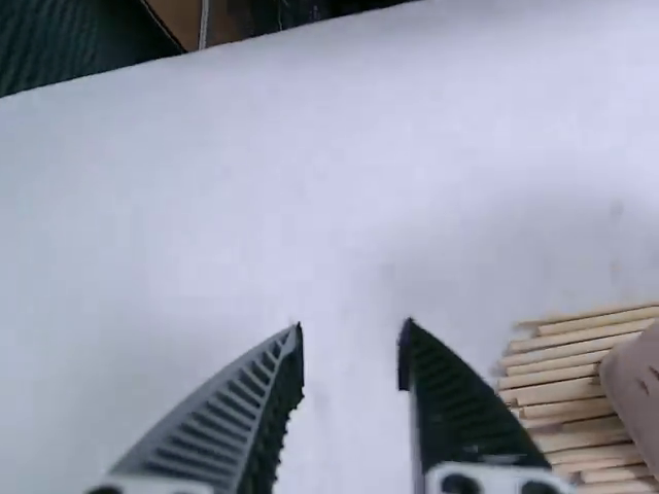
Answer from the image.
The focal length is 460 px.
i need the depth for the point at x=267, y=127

35.0 centimetres

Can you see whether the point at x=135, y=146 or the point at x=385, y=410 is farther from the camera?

The point at x=135, y=146

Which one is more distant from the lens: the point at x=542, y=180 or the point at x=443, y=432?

The point at x=542, y=180

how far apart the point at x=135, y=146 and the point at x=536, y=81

30.1 centimetres

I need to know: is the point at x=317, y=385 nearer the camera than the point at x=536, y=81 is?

Yep

